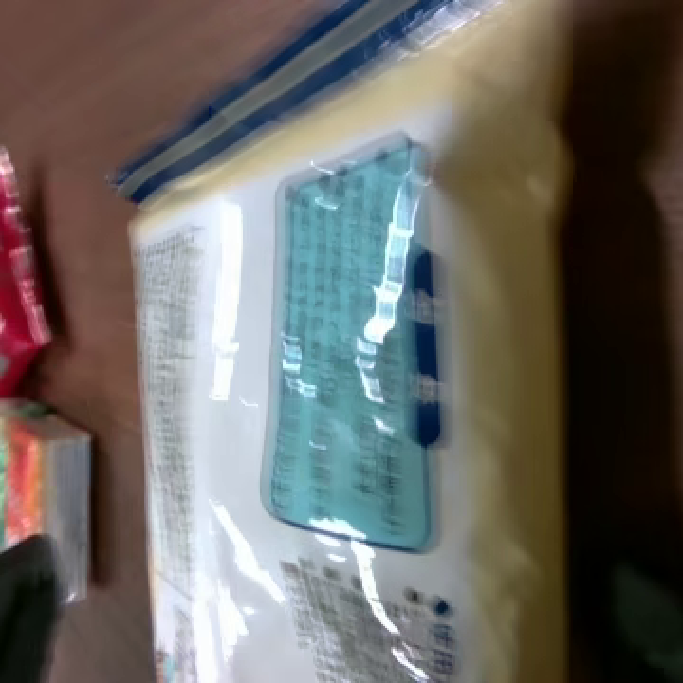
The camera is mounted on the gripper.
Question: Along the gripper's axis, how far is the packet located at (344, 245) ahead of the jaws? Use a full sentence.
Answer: Measured along the approach axis, the fingertips are short of the packet located at (344, 245) by 2 centimeters.

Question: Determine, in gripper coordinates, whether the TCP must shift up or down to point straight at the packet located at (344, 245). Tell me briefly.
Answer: Shift up.

